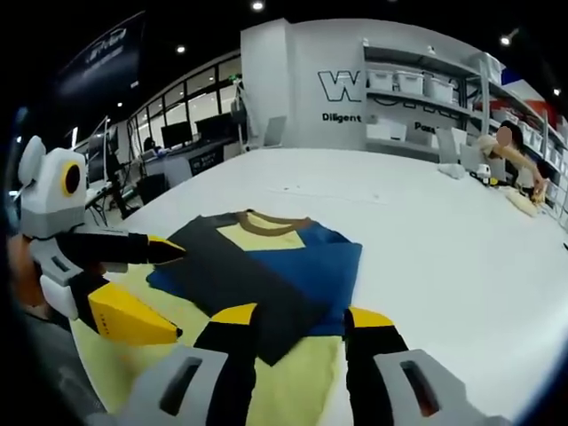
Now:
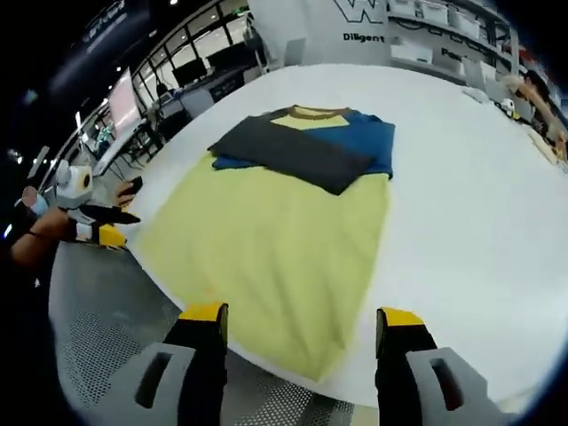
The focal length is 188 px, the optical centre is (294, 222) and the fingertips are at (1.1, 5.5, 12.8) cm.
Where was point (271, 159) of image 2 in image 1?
[202, 294]
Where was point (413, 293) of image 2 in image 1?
out of view
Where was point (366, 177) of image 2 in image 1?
[311, 339]
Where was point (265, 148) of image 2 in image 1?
[199, 275]
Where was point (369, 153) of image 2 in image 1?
[322, 298]
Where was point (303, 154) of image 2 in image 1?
[239, 295]
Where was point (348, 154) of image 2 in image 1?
[294, 299]
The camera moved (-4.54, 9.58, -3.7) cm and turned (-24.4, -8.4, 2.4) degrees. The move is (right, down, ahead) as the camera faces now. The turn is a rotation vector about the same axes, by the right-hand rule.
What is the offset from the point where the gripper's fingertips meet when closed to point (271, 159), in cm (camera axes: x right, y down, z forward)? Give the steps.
Match in image 1: (202, 294)
Lens distortion: too large to triangulate
Depth: about 27.6 cm
Right of the camera: about -3.5 cm
Down from the camera: about -9.7 cm
Offset = (right, down, depth) - fingertips = (-3.5, -9.7, 27.6) - (1.1, 5.5, 12.8) = (-4.6, -15.2, 14.8) cm
Between the fingers? no
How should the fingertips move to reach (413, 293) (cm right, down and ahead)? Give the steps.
Match in image 1: out of view, so can't triangulate
Depth: about 14.0 cm
Right of the camera: about 11.1 cm
Down from the camera: about 6.6 cm
Offset = (right, down, depth) - fingertips = (11.1, 6.6, 14.0) - (1.1, 5.5, 12.8) = (10.0, 1.1, 1.2) cm
Between the fingers? no
